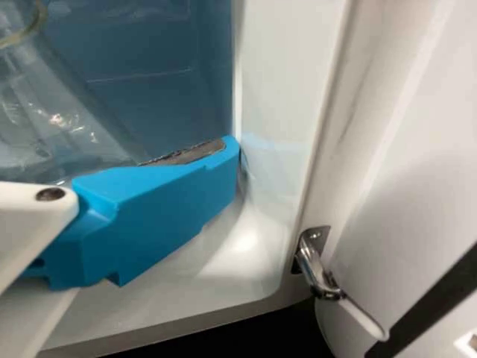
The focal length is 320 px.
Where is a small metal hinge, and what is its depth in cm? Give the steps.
Location: (311, 240)
Opposite edges: (309, 228), (325, 299)
Span in pixels = √((325 - 309)² + (299 - 228)²) = 73 px
True span ≈ 2.6 cm
Depth = focal length · true span / span in pixels = 320 · 2.6 / 73 = 11.4 cm
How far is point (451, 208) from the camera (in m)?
0.072
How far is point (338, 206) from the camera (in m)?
0.106
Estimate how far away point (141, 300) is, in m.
0.147
